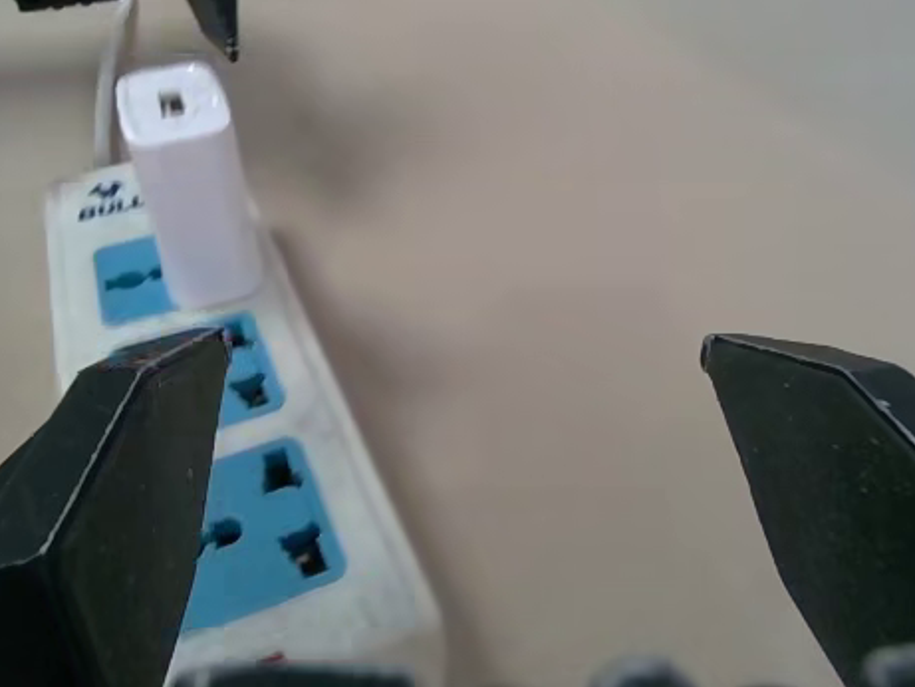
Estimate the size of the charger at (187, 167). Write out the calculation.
True size ≈ 6.1 cm
Edge pixels: (162, 66), (221, 303)
Size in the image = √((221 − 162)² + (303 − 66)²) = 244 px
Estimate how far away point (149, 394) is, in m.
0.07
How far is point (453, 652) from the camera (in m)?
0.15
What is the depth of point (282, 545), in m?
0.15
